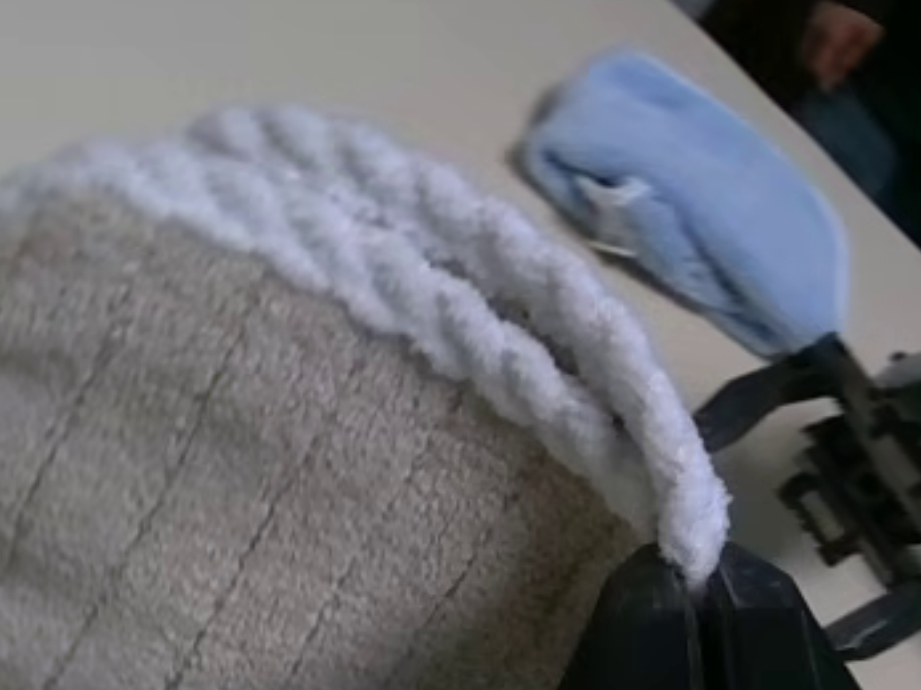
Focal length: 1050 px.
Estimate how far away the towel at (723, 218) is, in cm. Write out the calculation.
Real span ~ 17.9 cm
Edges: (552, 99), (842, 301)
Apparent span = sqrt((842 - 552)**2 + (301 - 99)**2) = 353 px
Distance from the camera = focal length * real span / apparent span = 1050 * 17.9 / 353 = 53.2 cm
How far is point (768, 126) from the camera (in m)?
0.76
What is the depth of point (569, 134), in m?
0.51
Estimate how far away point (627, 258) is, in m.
0.52
